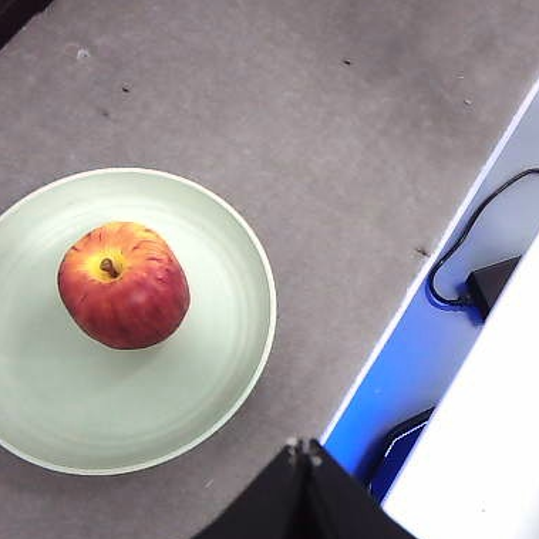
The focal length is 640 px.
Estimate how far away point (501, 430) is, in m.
0.408
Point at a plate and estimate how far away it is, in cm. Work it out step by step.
Location: (80, 407)
Opposite edges: (110, 169), (110, 472)
Span in the image = 472 - 169 = 303 px
Actual span ≈ 20.0 cm
Depth = focal length × actual span / span in the image = 640 × 20.0 / 303 = 42.2 cm
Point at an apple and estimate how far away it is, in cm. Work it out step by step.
Location: (124, 287)
Opposite edges: (88, 234), (160, 341)
Span in the image = √((160 - 88)² + (341 - 234)²) = 129 px
Actual span ≈ 7.4 cm
Depth = focal length × actual span / span in the image = 640 × 7.4 / 129 = 36.7 cm
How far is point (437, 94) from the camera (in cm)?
49.2
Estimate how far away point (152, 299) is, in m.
0.364
